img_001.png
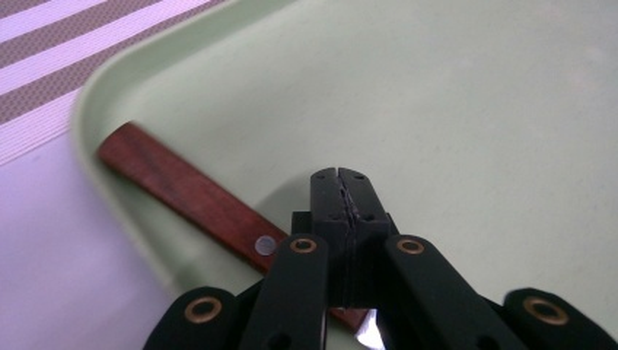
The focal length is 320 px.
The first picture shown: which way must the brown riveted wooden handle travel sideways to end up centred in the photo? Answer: Right.
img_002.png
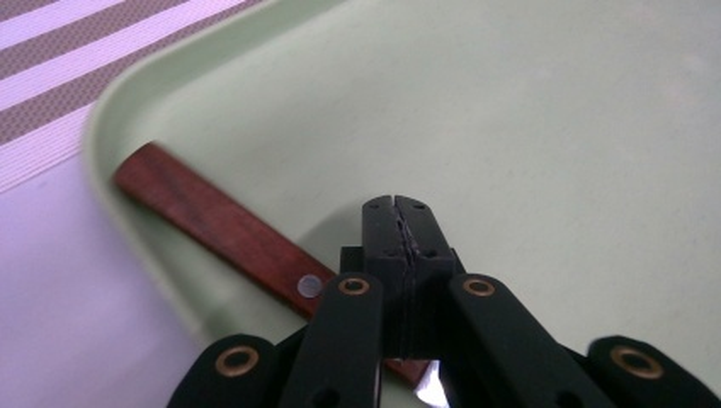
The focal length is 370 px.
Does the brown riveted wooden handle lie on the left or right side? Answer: Left.
